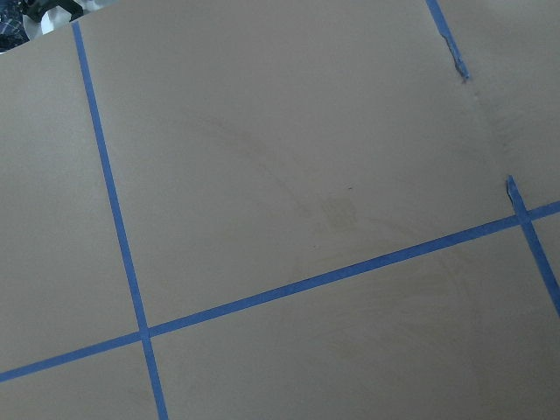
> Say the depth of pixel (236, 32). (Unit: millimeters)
roughly 470mm
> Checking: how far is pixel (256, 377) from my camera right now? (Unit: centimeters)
roughly 41cm
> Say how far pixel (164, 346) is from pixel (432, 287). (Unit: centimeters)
roughly 28cm
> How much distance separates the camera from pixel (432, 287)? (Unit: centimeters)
roughly 39cm
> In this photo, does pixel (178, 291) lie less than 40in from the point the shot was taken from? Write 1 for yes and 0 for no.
1
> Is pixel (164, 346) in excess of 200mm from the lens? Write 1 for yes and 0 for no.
1
